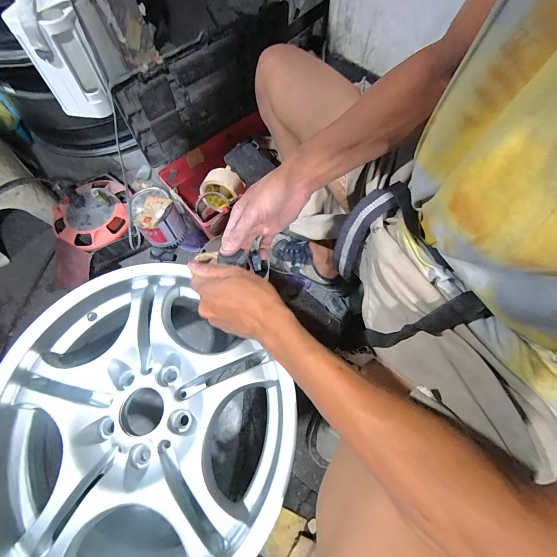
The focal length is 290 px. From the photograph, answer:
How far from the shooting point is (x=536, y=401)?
0.992 ft

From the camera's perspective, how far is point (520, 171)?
8.15 inches

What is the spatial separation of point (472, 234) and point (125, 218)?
2.302 ft

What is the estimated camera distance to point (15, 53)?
0.54 meters

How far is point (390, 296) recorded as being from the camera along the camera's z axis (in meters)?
0.38

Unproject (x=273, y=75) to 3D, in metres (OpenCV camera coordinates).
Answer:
(-0.009, -0.325, 0.444)

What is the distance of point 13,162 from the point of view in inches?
25.36

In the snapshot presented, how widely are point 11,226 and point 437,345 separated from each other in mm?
954

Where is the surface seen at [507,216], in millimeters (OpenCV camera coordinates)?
(169, -47, 220)

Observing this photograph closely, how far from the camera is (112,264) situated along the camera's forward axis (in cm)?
71.6

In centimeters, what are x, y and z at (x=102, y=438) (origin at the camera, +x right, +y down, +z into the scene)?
(-26.3, 23.6, 44.1)

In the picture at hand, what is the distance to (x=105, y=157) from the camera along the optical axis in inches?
33.07

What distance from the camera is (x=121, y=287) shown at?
513mm

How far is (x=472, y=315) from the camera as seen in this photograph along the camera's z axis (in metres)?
0.31

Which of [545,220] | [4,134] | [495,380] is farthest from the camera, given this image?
[4,134]

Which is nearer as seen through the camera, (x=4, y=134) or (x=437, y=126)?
(x=437, y=126)

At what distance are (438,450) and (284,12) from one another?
2.544 feet

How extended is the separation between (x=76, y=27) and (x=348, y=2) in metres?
0.45

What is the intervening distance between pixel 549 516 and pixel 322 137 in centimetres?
37.4

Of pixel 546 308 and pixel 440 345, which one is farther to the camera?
pixel 440 345

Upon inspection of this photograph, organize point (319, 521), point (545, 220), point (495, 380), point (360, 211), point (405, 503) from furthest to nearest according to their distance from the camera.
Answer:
point (360, 211) → point (495, 380) → point (319, 521) → point (405, 503) → point (545, 220)

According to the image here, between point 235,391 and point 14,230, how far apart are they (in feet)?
2.37

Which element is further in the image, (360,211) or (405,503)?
(360,211)
